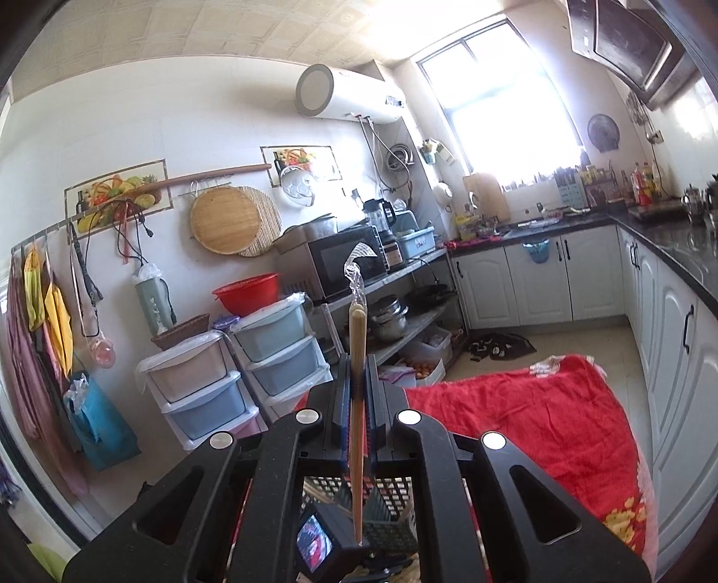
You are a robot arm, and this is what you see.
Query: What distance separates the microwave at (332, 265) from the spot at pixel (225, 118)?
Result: 45.9 inches
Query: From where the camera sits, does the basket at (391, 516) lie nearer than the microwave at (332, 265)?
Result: Yes
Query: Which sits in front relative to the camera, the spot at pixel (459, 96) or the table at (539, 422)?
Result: The table at (539, 422)
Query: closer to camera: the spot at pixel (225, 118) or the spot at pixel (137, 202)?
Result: The spot at pixel (137, 202)
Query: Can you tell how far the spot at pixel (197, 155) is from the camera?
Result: 45.8 inches
